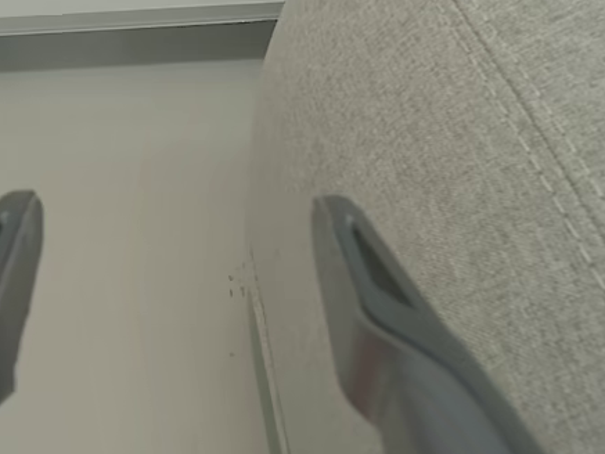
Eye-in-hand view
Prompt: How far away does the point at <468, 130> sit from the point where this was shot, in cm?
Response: ~18.9 cm

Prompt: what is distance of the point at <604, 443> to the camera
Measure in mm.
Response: ~143 mm

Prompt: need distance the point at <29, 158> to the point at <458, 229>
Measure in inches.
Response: ~19.2 in

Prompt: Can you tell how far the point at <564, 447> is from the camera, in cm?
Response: ~14.7 cm

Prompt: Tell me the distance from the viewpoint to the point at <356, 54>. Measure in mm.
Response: ~240 mm

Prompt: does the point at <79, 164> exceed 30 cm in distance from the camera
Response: yes

